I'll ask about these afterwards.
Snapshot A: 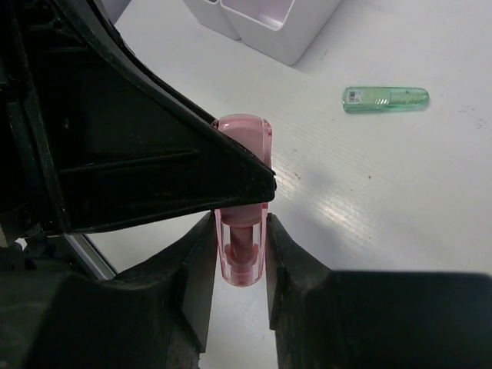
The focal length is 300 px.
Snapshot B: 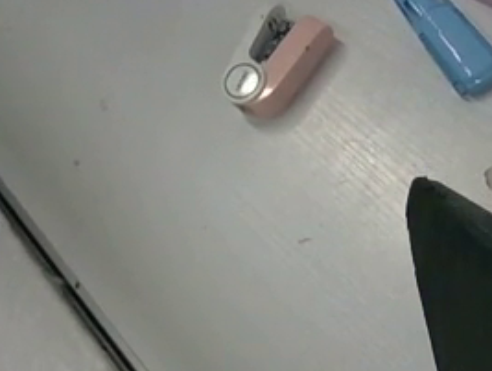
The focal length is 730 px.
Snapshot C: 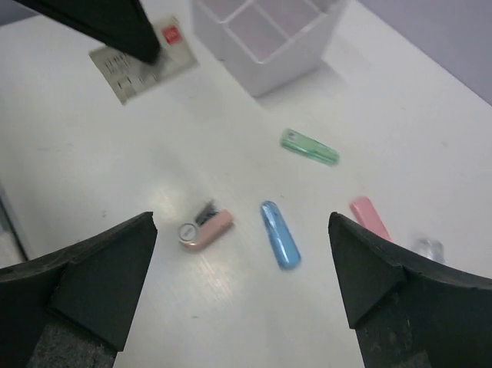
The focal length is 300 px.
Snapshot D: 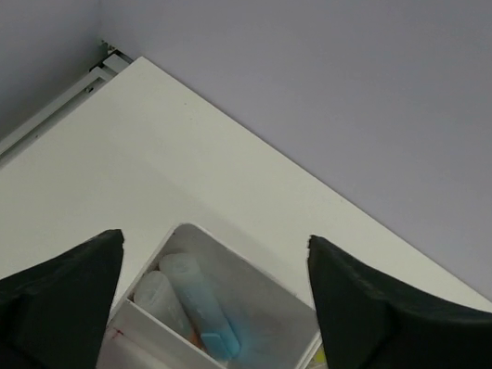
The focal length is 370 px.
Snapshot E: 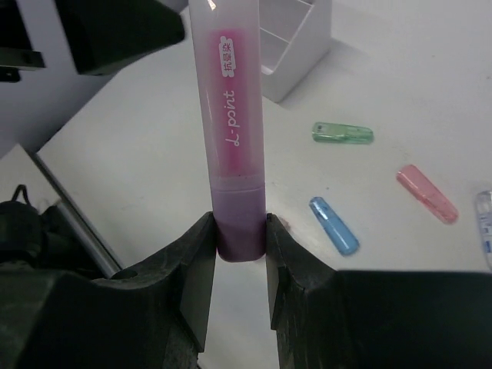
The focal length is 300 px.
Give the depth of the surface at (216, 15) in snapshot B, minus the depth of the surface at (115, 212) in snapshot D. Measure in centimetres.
13 cm
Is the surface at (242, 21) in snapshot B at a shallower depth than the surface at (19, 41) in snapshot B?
Yes
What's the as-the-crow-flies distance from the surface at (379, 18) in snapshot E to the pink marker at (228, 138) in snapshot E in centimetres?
53 cm
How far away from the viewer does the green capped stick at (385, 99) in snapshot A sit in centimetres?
32 cm
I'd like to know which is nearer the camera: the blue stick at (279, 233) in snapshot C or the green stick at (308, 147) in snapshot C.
The blue stick
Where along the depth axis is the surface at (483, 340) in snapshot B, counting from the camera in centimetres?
11 cm
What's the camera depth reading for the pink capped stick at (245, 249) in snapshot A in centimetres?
15 cm
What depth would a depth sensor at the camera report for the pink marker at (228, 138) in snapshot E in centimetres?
11 cm
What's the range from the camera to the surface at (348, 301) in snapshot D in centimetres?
10 cm
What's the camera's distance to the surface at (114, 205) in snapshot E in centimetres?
50 cm
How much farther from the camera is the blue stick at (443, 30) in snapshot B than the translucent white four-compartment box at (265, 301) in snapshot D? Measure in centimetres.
17 cm
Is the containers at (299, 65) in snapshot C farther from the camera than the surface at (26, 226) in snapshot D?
Yes
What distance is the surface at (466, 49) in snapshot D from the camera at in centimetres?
27 cm
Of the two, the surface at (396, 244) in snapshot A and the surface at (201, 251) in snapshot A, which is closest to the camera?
The surface at (201, 251) in snapshot A
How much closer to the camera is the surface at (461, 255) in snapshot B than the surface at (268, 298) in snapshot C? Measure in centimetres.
22 cm
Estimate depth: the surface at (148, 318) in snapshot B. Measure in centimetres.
41 cm
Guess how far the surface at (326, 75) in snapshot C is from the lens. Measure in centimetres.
51 cm
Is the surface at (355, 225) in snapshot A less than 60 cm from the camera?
Yes
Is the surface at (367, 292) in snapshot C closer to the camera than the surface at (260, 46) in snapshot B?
Yes
